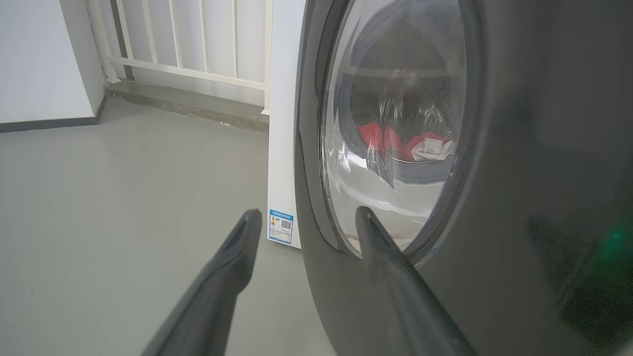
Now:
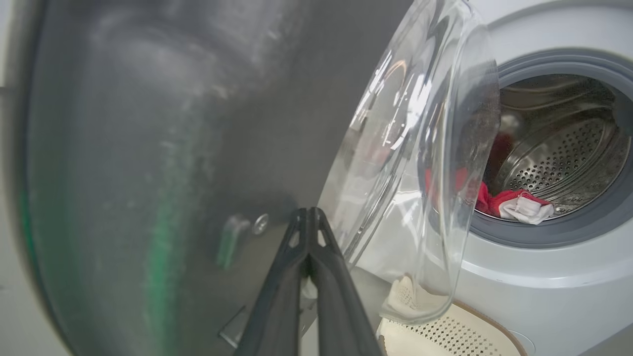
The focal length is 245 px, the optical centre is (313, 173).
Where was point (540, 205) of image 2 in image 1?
[443, 143]
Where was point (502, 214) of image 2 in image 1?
[415, 158]
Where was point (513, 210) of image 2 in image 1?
[422, 152]
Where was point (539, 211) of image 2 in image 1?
[443, 148]
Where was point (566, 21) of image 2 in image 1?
out of view
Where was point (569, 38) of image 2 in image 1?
out of view
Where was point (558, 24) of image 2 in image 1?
out of view
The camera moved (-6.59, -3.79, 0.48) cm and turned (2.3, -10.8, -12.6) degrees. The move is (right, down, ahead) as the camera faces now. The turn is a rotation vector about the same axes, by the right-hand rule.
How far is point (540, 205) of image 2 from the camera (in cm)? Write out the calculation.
Match in image 1: (443, 143)
Lens distortion: too large to triangulate
Depth by eye ≈ 48.8 cm
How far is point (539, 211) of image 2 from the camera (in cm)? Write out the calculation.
Match in image 1: (443, 148)
Lens distortion: too large to triangulate
Depth by eye ≈ 48.7 cm
